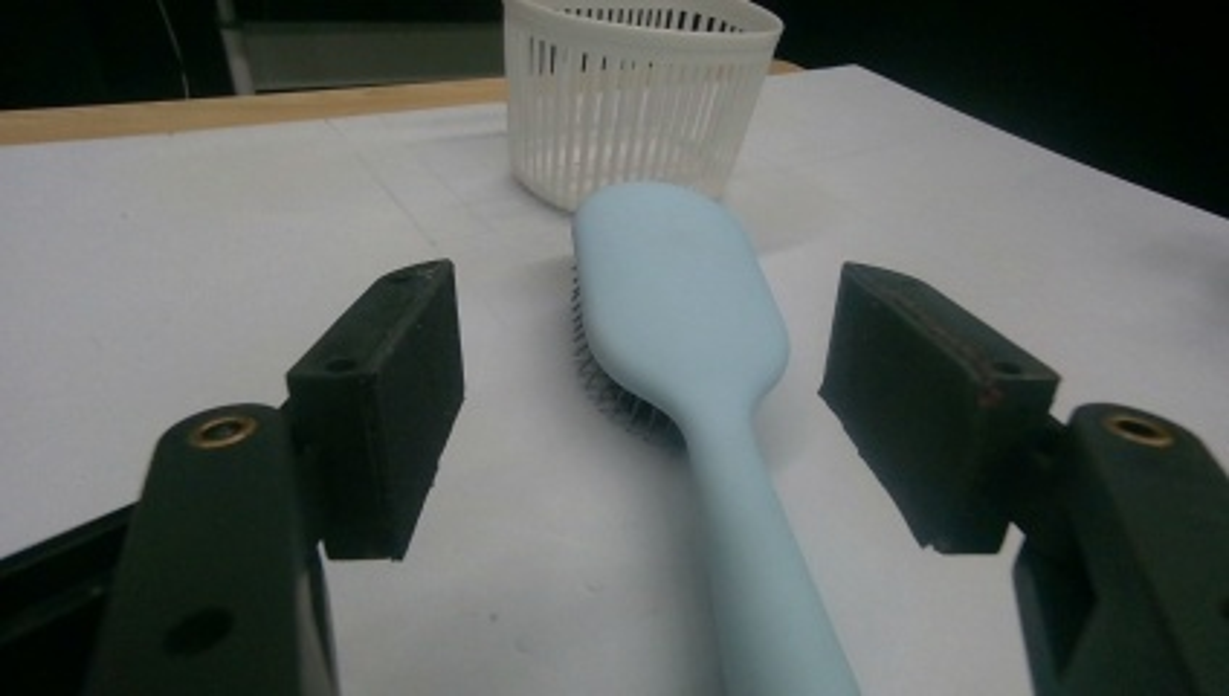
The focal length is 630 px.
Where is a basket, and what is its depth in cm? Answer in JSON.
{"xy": [639, 73], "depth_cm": 27.2}
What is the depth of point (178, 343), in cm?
21.7
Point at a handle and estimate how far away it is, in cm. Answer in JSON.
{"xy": [784, 656], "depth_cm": 13.3}
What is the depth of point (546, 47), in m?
0.277
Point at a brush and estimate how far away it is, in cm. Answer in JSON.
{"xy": [679, 317], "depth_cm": 20.8}
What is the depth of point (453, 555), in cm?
17.2
